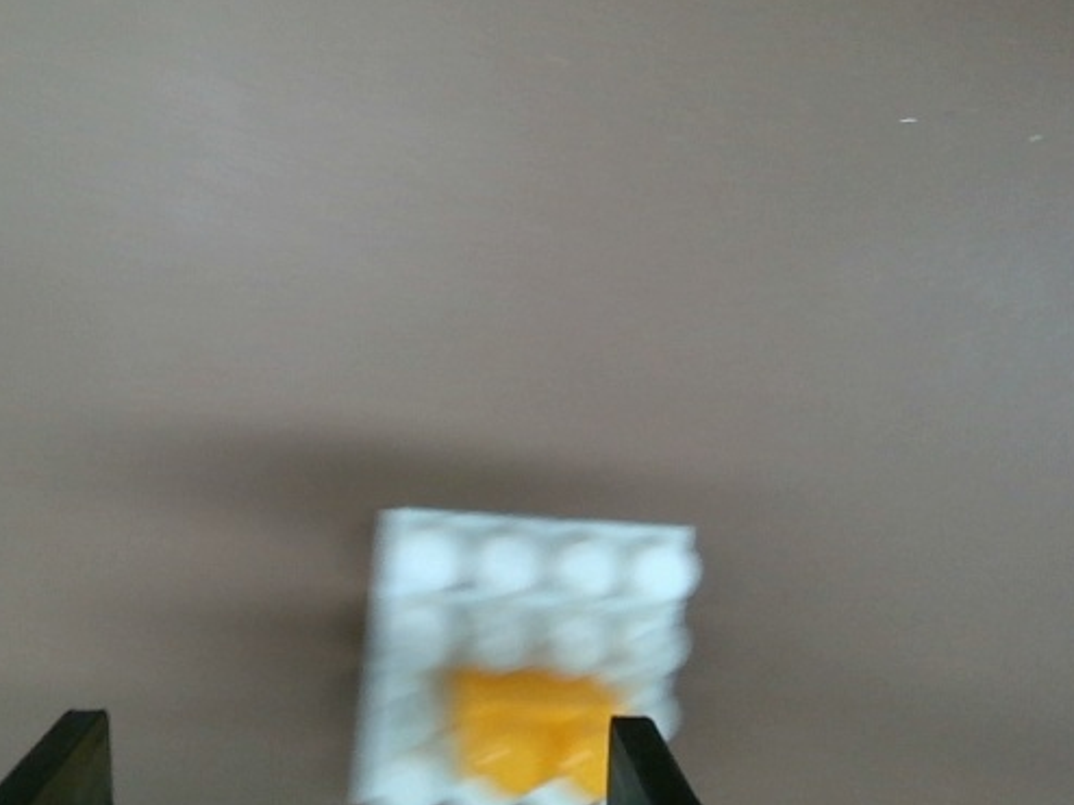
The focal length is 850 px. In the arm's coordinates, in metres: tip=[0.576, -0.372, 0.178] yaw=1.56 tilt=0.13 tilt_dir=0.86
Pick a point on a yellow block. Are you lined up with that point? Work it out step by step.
Yellow block: at (529, 725)
Spot straight below the gripper: (345, 489)
Error right in the image ~ 0.069 m
Error up in the image ~ -0.090 m
Image right, in the arm's axes = (cos(yaw), sin(yaw)) = (cos(1.56), sin(1.56)) = (0.011, 1.000)
Image up, in the arm's axes = (-sin(yaw), cos(yaw)) = (-1.000, 0.011)
Move = error right * image right + error up * image up = 0.069 * (0.011, 1.000) + (-0.090) * (-1.000, 0.011) = (0.091, 0.068) m
Goal = tip + move = (0.576, -0.372) + (0.091, 0.068) = (0.667, -0.304) m
Distance to move = sqrt(0.091**2 + 0.068**2) = 0.114 m
Lined up (within 0.02 m)? 0.114 >= 0.02, so no
